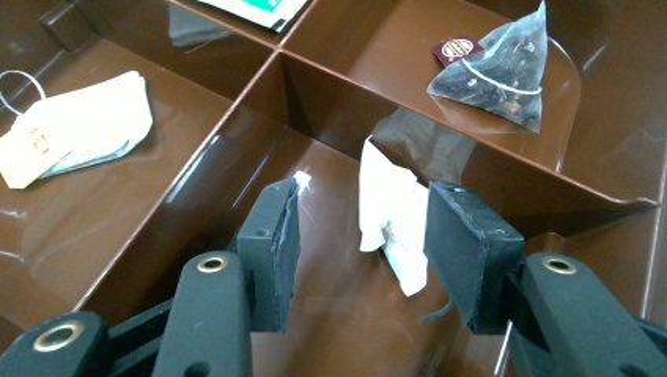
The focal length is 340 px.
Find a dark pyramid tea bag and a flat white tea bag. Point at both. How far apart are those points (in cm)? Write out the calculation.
Dark pyramid tea bag: pixel (496, 74), depth: about 15.2 cm
Flat white tea bag: pixel (77, 131), depth: about 14.7 cm
Gap in the image plane: about 18.6 cm
Depth gap = 15.2 - 14.7 = 0.5 cm
Total distance = sqrt(gap in the image plane^2 + depth gap^2) = sqrt(18.6^2 + 0.5^2) = 18.6 cm
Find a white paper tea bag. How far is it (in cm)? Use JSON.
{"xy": [389, 212], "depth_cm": 12.6}
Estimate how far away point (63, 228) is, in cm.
13.9
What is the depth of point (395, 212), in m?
0.127
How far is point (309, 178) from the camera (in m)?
0.151
